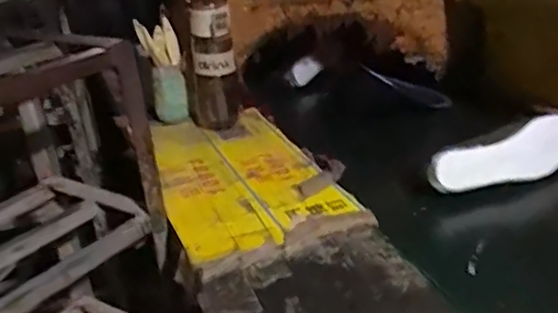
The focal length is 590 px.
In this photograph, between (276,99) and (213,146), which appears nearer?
(213,146)

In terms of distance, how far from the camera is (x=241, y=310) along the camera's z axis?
0.583m

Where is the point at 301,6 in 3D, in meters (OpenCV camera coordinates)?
(0.039, -0.267, 1.050)

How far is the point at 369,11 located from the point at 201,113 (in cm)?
37.0

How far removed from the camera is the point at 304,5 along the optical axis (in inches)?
41.28

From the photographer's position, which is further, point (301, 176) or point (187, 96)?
point (187, 96)

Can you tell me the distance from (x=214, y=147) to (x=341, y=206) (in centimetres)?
27.8

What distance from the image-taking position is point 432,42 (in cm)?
116.4

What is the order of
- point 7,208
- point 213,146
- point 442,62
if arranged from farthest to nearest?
point 442,62 → point 213,146 → point 7,208

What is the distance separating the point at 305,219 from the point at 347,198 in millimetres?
79

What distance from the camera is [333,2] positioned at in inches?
43.38

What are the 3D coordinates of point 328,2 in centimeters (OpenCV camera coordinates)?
(9.0, -28.0, 107.7)

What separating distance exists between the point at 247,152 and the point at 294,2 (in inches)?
11.74

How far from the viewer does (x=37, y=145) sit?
83.9 centimetres

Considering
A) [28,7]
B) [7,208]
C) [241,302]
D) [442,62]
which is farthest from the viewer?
[442,62]

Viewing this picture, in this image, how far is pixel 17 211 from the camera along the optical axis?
82.0cm

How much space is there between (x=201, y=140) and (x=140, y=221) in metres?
0.276

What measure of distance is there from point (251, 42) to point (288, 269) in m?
0.522

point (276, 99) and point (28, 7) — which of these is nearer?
point (28, 7)

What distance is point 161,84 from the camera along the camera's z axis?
1.068 metres

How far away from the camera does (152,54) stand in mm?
1032

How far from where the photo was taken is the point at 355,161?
1045 millimetres

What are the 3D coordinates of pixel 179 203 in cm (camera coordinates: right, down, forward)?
(-13.1, 6.2, 77.9)
